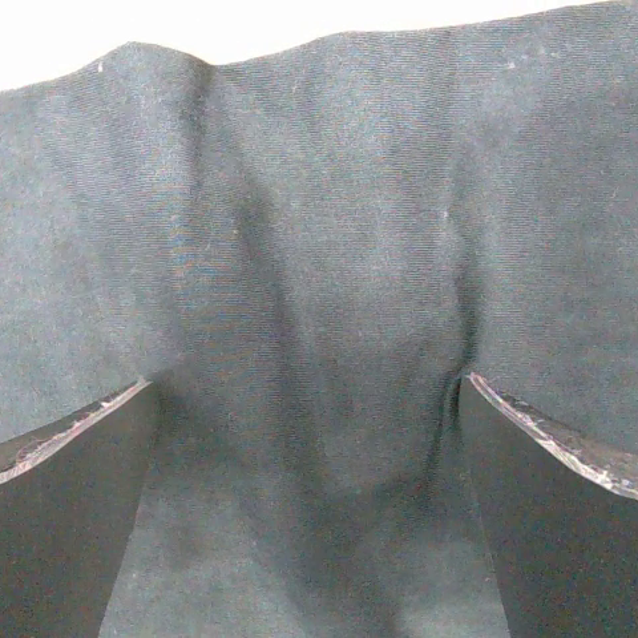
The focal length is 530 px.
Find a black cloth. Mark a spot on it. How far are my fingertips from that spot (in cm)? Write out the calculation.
Where the fingertips would meet: at (305, 390), depth ≈ 14.9 cm
Black cloth: at (311, 231), depth ≈ 15.3 cm
Forward = object depth - fingertip depth = 15.3 - 14.9 = 0.4 cm
Right of the fingertips ≈ 0.2 cm
Down from the fingertips ≈ -4.6 cm
Straight-line distance = sqrt(forward^2 + right^2 + down^2) = sqrt(0.4^2 + 0.2^2 + (-4.6)^2) = 4.6 cm
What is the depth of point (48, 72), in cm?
15.0
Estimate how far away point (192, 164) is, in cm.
15.1
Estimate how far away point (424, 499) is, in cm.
15.8
